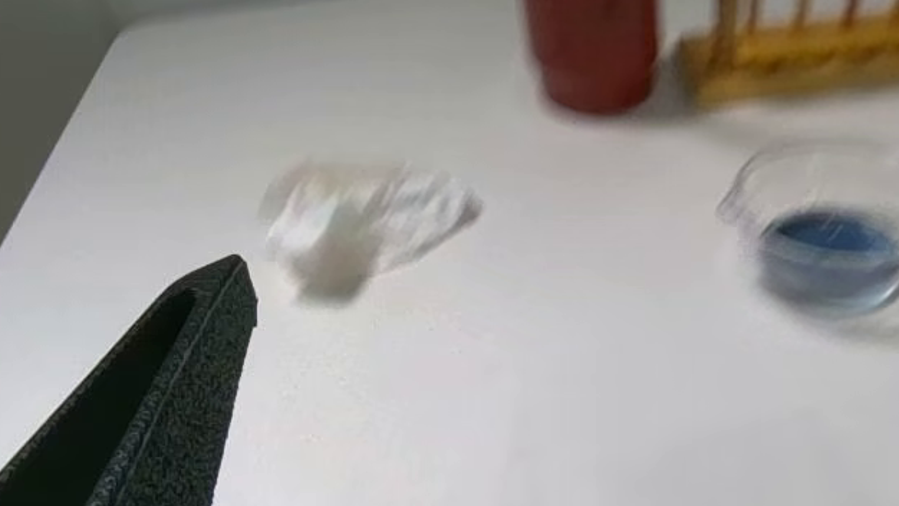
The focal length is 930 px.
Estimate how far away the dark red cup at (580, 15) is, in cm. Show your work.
Actual span ≈ 7.1 cm
Opposite edges: (524, 14), (656, 17)
Span in the image = √((656 - 524)² + (17 - 14)²) = 132 px
Depth = focal length × actual span / span in the image = 930 × 7.1 / 132 = 50.0 cm
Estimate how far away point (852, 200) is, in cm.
45.2
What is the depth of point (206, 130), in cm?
57.3
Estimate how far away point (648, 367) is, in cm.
38.8
